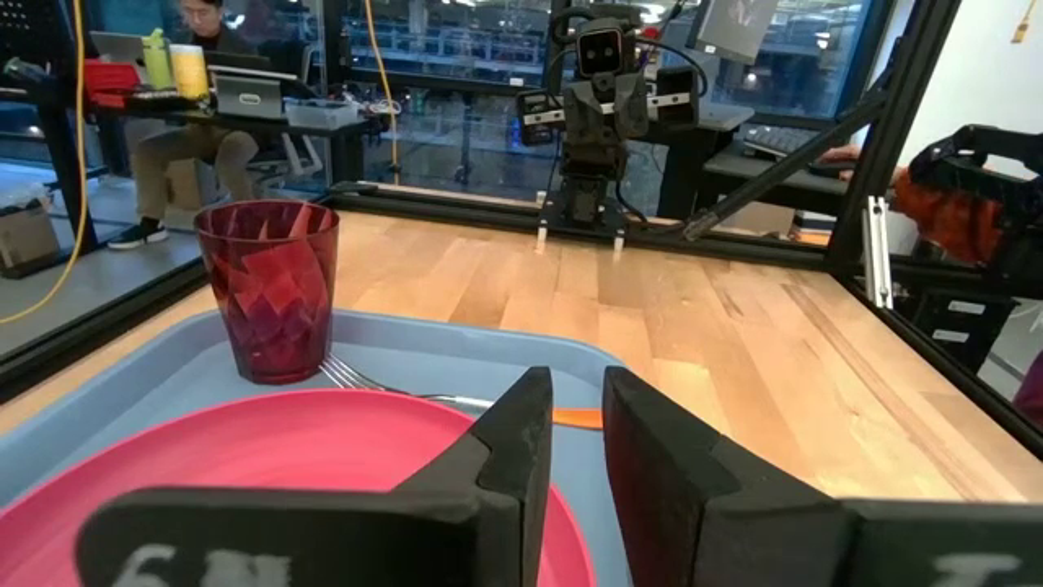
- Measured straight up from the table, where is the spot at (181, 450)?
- Its height is 3.0 cm.
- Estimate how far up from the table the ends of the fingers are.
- The drop is 17.1 cm.
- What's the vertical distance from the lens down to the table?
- It's 23.4 cm up.
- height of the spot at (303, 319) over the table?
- Its height is 5.1 cm.
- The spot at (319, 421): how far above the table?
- Its height is 3.3 cm.
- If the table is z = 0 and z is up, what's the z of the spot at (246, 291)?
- Its height is 7.8 cm.
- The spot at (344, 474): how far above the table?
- It's 2.0 cm up.
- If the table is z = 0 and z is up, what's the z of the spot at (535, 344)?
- Its height is 1.8 cm.
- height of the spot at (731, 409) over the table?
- It's 0.0 cm up.
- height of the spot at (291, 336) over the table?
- It's 4.1 cm up.
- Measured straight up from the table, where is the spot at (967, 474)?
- Its height is 0.0 cm.
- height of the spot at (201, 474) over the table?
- Its height is 2.4 cm.
